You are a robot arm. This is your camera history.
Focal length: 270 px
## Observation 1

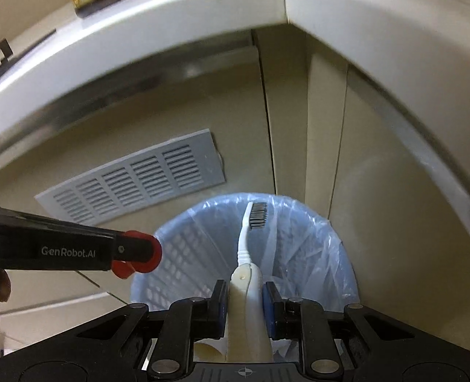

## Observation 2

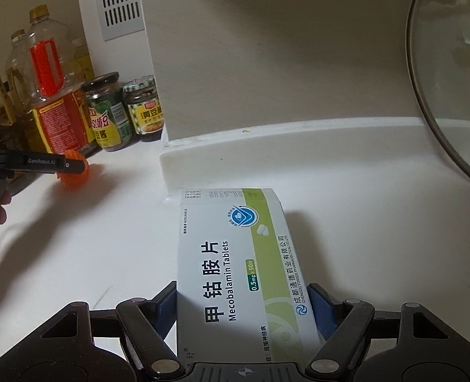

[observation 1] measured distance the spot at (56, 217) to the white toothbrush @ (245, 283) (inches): 12
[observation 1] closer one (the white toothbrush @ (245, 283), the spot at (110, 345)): spot at (110, 345)
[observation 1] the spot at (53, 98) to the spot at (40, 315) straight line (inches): 24
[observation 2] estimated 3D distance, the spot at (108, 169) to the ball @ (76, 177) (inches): 2
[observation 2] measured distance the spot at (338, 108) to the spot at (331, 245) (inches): 6
